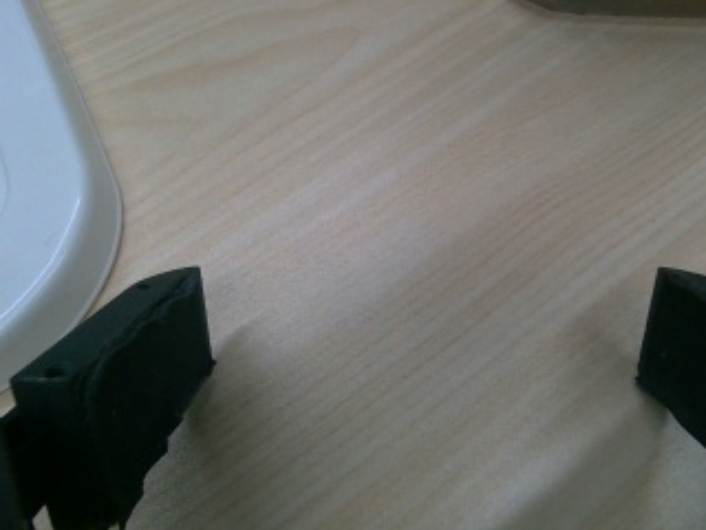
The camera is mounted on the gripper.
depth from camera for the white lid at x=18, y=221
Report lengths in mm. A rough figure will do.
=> 109 millimeters
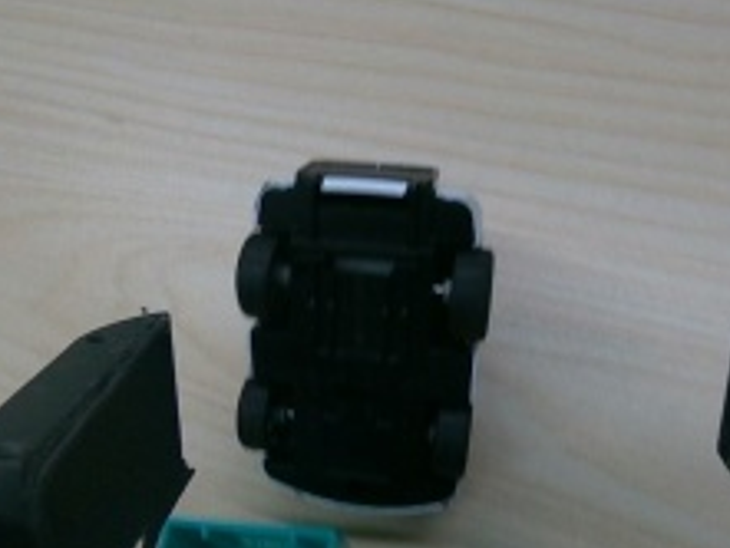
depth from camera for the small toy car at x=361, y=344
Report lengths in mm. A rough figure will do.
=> 127 millimeters
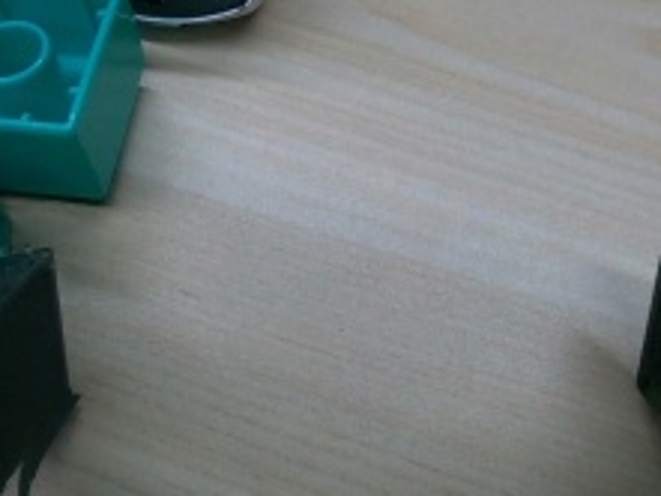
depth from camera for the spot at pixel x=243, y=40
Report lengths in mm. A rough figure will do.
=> 131 millimeters
